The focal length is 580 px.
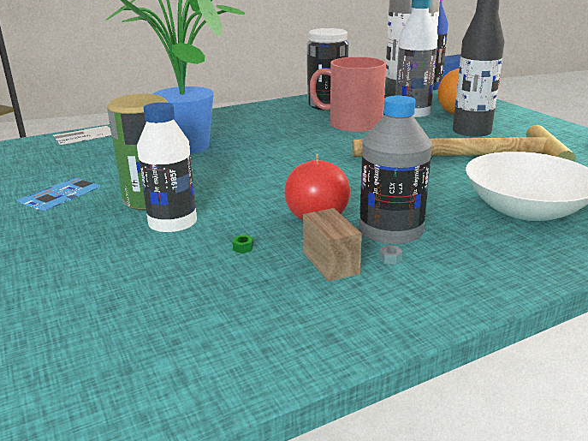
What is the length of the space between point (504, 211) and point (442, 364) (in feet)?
0.775

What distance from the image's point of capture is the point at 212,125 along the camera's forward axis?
0.962 m

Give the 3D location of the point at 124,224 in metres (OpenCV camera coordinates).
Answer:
(-0.188, 0.005, 0.647)

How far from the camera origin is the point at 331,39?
972 millimetres

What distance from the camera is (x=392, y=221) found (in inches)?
23.11

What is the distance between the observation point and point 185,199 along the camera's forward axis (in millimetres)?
623

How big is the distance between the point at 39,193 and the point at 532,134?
676 mm

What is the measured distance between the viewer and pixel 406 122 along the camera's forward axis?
0.560 m

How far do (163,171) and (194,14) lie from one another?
216 mm

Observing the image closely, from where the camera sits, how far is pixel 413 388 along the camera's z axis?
5.181 feet

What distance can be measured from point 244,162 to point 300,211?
222 mm

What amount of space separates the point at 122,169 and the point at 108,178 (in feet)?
0.393

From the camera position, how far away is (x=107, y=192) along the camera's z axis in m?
0.727

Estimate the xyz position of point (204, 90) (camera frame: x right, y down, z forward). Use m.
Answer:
(-0.130, -0.190, 0.851)

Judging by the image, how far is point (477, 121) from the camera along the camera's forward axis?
88.0 centimetres

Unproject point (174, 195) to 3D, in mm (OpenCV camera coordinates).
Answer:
(-126, -26, 613)

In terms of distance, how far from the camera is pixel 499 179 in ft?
2.313

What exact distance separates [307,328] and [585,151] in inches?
22.30
